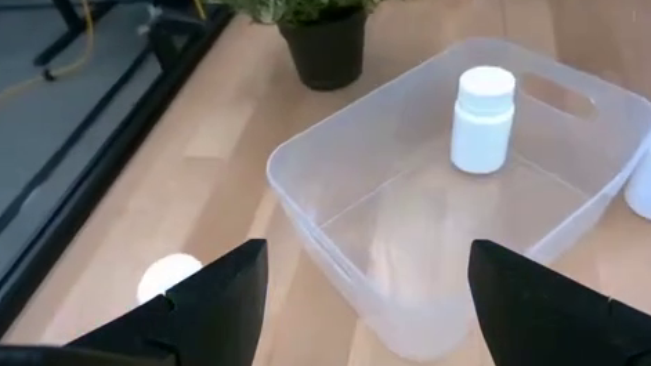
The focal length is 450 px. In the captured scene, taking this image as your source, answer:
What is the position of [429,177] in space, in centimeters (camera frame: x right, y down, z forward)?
(7.9, -0.4, 34.5)

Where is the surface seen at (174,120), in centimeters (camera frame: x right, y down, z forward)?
(-15.1, -6.2, 44.3)

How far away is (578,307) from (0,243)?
1.847 metres

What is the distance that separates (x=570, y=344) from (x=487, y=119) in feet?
0.827

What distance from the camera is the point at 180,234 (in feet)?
1.112

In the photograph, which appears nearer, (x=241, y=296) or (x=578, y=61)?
(x=241, y=296)

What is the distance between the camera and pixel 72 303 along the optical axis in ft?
1.010

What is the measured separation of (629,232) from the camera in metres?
0.289

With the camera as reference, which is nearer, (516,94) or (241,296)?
(241,296)

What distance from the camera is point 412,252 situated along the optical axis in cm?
30.1

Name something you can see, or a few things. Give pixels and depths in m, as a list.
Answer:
- table [366,332]: 0.267 m

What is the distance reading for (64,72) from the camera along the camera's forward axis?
2.282 metres

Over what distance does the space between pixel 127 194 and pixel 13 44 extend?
2.922 metres

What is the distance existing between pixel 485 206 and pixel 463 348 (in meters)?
0.107

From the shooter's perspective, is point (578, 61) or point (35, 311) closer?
point (35, 311)

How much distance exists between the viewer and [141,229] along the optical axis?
0.348m

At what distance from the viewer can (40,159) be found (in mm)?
1796

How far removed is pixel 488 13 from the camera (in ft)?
1.641
